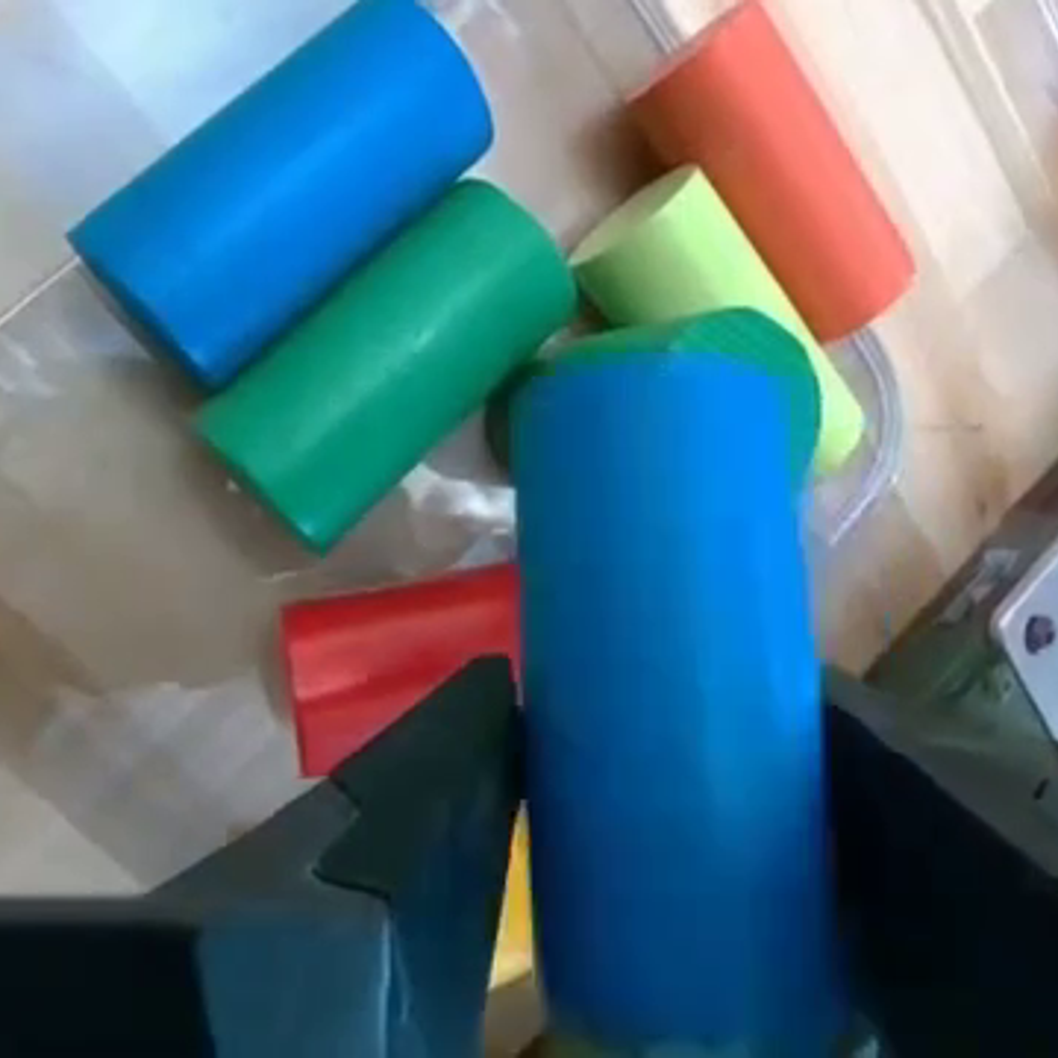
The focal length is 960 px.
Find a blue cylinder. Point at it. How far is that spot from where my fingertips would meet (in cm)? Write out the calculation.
Where the fingertips would meet: at (670, 696), depth ≈ 10.9 cm
Blue cylinder: at (336, 148), depth ≈ 14.1 cm
Ahead = object depth − fingertip depth = 14.1 − 10.9 = 3.2 cm
Right of the fingertips ≈ -4.6 cm
Down from the fingertips ≈ -7.5 cm
Total distance = √(ahead² + right² + down²) = √(3.2² + (-4.6)² + (-7.5)²) = 9.4 cm
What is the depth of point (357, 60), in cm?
14.2
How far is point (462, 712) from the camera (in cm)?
8.9
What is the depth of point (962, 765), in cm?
7.7
